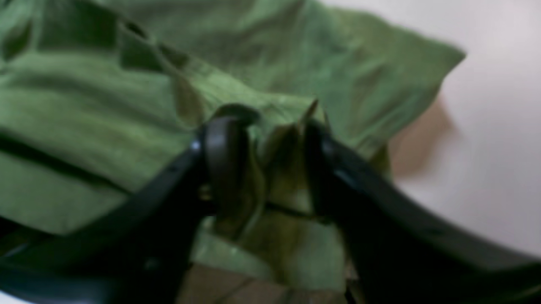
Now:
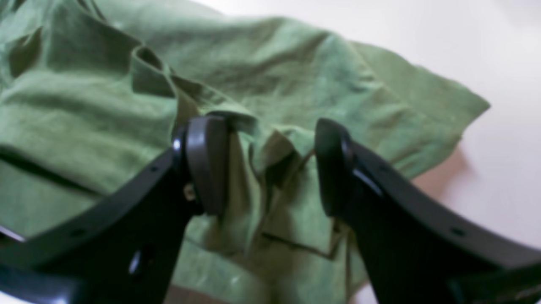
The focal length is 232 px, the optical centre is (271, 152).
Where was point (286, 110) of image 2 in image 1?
[272, 76]
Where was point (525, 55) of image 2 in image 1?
[502, 21]
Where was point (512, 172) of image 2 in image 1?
[493, 136]
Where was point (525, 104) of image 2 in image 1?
[504, 68]
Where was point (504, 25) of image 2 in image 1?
out of view
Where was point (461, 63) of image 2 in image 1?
[441, 29]
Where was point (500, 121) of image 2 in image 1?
[481, 86]
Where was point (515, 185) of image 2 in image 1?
[497, 149]
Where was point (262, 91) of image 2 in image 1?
[247, 59]
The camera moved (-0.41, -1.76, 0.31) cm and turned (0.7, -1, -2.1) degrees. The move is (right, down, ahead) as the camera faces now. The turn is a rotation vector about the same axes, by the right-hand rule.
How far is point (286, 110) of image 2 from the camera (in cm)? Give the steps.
In image 1: (272, 76)
Lens distortion: small
Without the rotation = (272, 76) rotated by (-0.7, 1, 2.1) degrees = (279, 79)
Shift in y = 79 - 110 = -31 px
Pixels from centre = 79 - 152 = -73 px
Depth = (focal length · move down - pixels from centre · move ahead) / shift = (232 · (-1.76) - (-73) · 0.31) / (-31) = (-408.32 - (-22.63)) / (-31) = -385.69 / (-31) = 12.4 cm
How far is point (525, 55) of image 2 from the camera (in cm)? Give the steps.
In image 1: (502, 21)
Lens distortion: too large to triangulate
Depth ≈ 14.7 cm
